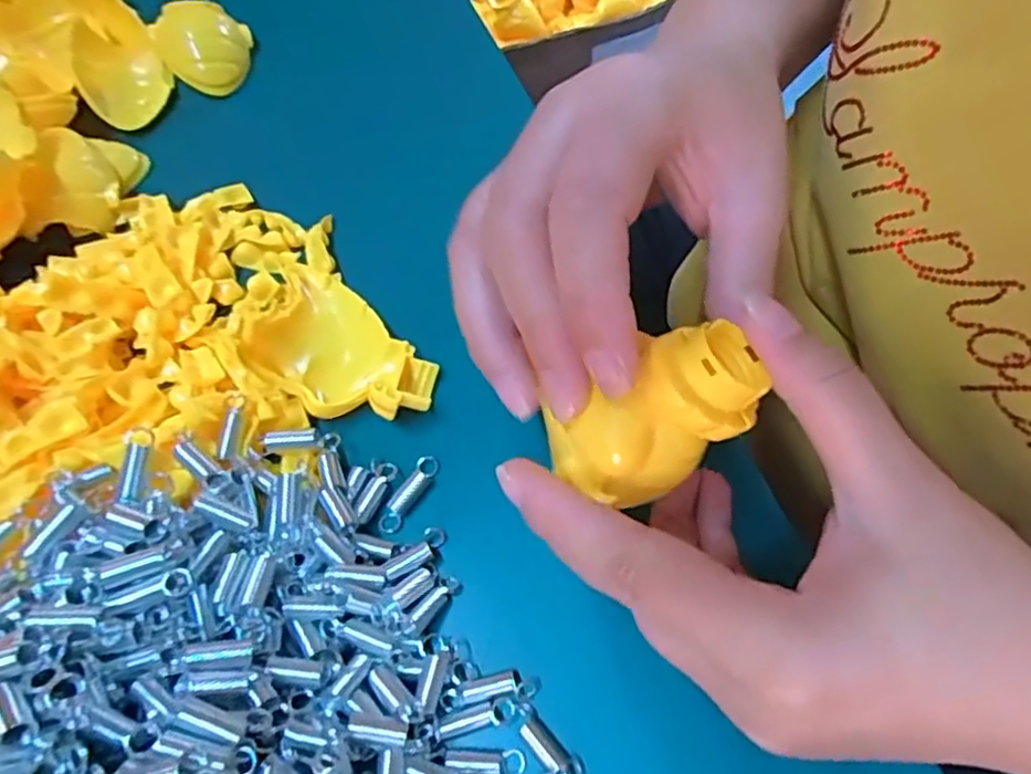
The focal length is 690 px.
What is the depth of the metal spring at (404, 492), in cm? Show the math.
Edges: (435, 459), (381, 531)
Physical span ≈ 3.0 cm
Apparent span = √((435 − 381)² + (531 − 459)²) = 90 px
Depth = focal length × physical span ÷ apparent span = 690 × 3.0 ÷ 90 = 23.0 cm
